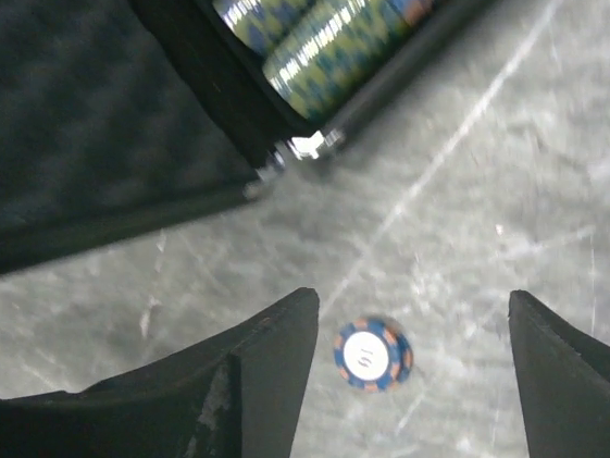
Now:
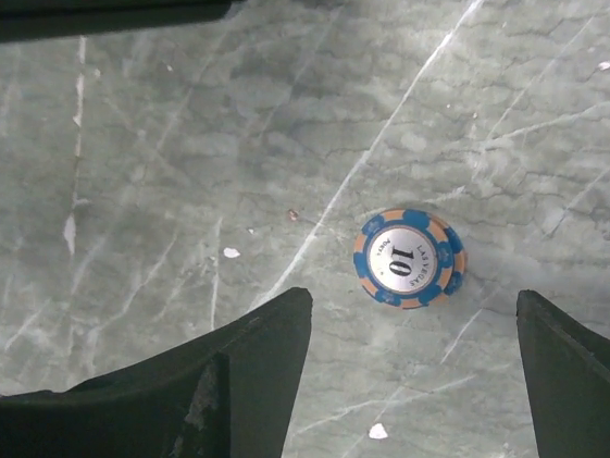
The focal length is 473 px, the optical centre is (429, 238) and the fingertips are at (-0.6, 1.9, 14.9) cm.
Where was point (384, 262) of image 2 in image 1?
[354, 357]
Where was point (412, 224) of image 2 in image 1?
[373, 331]
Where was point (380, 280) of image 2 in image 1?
[351, 369]
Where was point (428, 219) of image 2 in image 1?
[384, 328]
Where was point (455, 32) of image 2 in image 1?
[404, 204]
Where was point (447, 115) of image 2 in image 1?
[399, 257]
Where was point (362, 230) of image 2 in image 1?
[340, 333]
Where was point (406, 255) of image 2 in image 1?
[369, 352]
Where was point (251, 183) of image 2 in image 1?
[269, 295]
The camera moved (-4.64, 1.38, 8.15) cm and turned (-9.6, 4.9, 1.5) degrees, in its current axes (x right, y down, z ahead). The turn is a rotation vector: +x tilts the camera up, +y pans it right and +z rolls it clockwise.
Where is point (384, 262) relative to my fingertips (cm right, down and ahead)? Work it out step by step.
In image 1: (354, 357)
Lens distortion: small
Without the rotation = (354, 357) rotated by (9.6, -4.9, -1.5) degrees = (317, 279)
Disparity in x = 317 - 384 = -67 px
Pixels from centre = 317 - 429 = -112 px
Depth = (focal length × move right - pixels from centre × move ahead) / disparity = (473 × (-4.64) - (-112) × 8.15) / (-67) = (-2194.72 - (-912.8)) / (-67) = -1281.92 / (-67) = 19.1 cm
Right of the camera = (x - centre x) × depth / focal length = (384 - 429) × 19.1 / 473 = -1.8 cm
Down from the camera = (y - centre y) × depth / focal length = (262 - 238) × 19.1 / 473 = 1.0 cm
Offset = (right, down, depth) - fingertips = (-1.8, 1.0, 19.1) - (-0.6, 1.9, 14.9) = (-1.2, -0.9, 4.2) cm
Is that point where the fingertips would close? no
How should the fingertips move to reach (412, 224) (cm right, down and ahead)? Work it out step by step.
In image 1: (373, 331)
Lens distortion: small
Without the rotation = (373, 331) rotated by (9.6, -4.9, -1.5) degrees = (334, 253)
Disparity in x = 334 - 412 = -78 px
Pixels from centre = 334 - 429 = -95 px
Depth = (focal length × move right - pixels from centre × move ahead) / disparity = (473 × (-4.64) - (-95) × 8.15) / (-78) = (-2194.72 - (-774.25)) / (-78) = -1420.47 / (-78) = 18.2 cm
Right of the camera = (x - centre x) × depth / focal length = (412 - 429) × 18.2 / 473 = -0.7 cm
Down from the camera = (y - centre y) × depth / focal length = (224 - 238) × 18.2 / 473 = -0.5 cm
Offset = (right, down, depth) - fingertips = (-0.7, -0.5, 18.2) - (-0.6, 1.9, 14.9) = (-0.1, -2.4, 3.3) cm
Is that point where the fingertips would close? no
